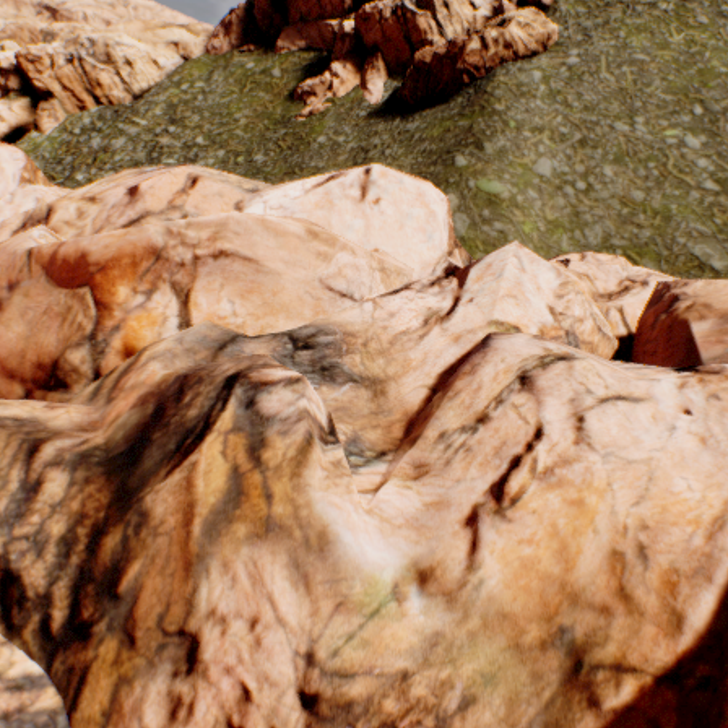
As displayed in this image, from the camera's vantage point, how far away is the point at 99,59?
1928 inches

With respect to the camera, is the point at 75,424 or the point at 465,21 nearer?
the point at 75,424

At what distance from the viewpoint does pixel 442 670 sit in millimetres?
5474

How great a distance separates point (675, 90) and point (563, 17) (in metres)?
11.3

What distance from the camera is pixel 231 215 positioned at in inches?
366

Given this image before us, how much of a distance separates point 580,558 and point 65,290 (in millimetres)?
8942

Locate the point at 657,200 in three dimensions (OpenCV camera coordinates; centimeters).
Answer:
(1560, -869, 2570)

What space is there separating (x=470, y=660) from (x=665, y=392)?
437cm

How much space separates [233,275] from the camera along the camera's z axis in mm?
9608

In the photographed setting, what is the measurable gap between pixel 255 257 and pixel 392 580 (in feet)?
20.5

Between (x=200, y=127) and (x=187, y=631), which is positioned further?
(x=200, y=127)

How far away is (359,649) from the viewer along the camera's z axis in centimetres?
556

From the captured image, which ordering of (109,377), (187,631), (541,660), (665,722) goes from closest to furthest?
(665,722)
(541,660)
(187,631)
(109,377)

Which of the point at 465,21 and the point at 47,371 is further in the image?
the point at 465,21

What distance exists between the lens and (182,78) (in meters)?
50.0

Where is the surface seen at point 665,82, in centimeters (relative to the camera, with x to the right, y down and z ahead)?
(1939, -1813, 3063)

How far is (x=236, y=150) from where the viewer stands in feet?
135

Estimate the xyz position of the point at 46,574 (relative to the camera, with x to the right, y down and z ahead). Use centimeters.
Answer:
(-365, 242, 662)

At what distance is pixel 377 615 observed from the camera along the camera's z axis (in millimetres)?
5631

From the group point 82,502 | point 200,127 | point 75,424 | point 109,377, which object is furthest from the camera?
point 200,127

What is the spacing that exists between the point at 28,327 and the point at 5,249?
3227 millimetres

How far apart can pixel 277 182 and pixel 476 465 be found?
105ft

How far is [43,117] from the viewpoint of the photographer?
4856 centimetres
